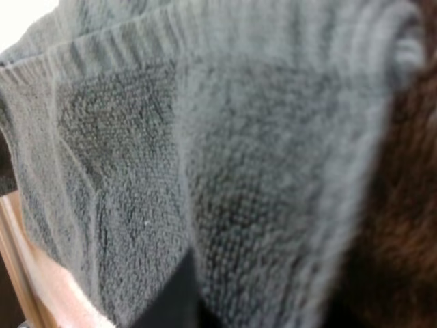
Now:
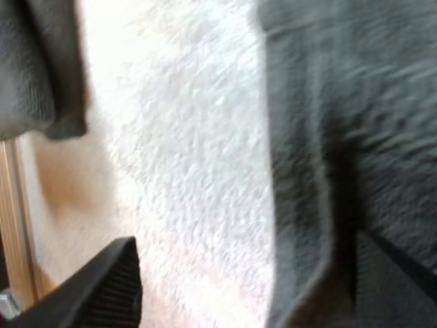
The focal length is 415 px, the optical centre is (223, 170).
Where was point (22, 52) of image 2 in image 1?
out of view
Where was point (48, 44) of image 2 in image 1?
out of view
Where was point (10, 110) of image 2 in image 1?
out of view
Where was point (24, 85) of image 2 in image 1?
out of view
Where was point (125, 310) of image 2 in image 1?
on the gripper
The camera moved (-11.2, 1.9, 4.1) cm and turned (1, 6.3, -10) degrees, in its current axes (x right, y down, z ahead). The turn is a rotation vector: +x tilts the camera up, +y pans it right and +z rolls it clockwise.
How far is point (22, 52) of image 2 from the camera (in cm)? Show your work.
Same point in image 1: out of view, so can't triangulate
Depth ≈ 25.8 cm
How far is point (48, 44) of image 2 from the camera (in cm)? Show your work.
Same point in image 1: out of view, so can't triangulate
Depth ≈ 27.0 cm
